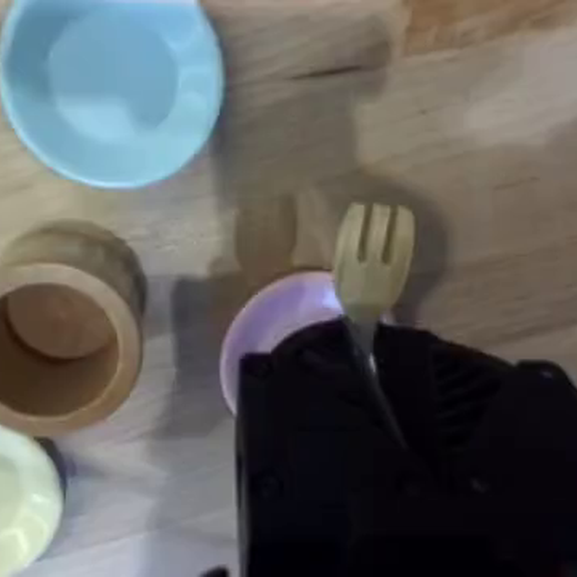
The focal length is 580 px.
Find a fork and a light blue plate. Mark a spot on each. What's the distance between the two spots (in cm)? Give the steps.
Fork: pixel (377, 229), depth ≈ 18.9 cm
Light blue plate: pixel (109, 63), depth ≈ 21.3 cm
Gap across the image ≈ 11.1 cm
Depth gap = 21.3 − 18.9 = 2.4 cm
Distance = √(gap across the image² + depth gap²) = √(11.1² + 2.4²) = 11.4 cm
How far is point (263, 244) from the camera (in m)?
0.243
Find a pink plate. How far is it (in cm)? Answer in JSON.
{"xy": [294, 303], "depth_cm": 24.1}
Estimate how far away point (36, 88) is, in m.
0.209
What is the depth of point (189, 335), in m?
0.247
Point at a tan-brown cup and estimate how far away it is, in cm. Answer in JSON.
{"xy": [45, 329], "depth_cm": 22.6}
